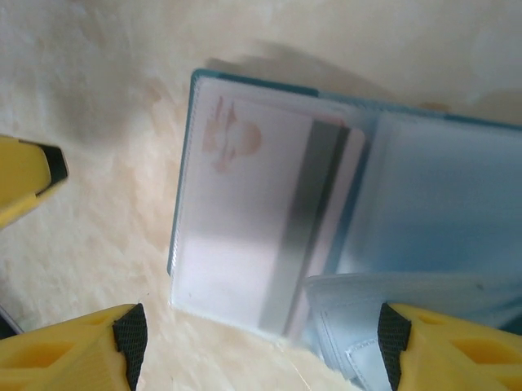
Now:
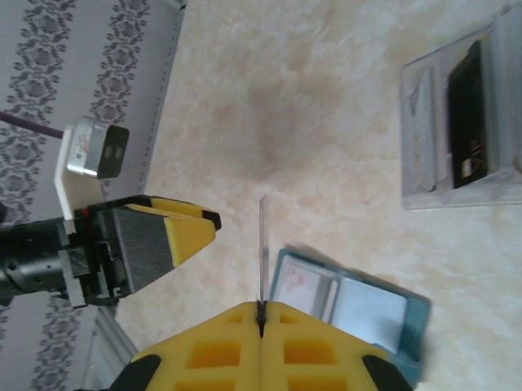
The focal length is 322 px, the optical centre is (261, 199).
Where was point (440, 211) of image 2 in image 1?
out of view
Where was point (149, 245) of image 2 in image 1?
out of view
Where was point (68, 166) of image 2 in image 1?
out of view
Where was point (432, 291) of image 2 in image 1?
out of view
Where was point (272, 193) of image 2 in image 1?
out of view
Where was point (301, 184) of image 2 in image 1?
out of view
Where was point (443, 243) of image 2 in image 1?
out of view
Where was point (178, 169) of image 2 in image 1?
out of view
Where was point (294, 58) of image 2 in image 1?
out of view
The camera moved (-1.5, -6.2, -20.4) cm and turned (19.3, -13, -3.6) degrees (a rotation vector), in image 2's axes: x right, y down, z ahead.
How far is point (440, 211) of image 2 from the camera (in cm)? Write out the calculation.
Same point in image 1: out of view, so can't triangulate
Depth by eye ~ 25.2 cm
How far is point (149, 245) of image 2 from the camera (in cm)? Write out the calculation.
Same point in image 1: out of view, so can't triangulate
Depth by eye ~ 21.6 cm
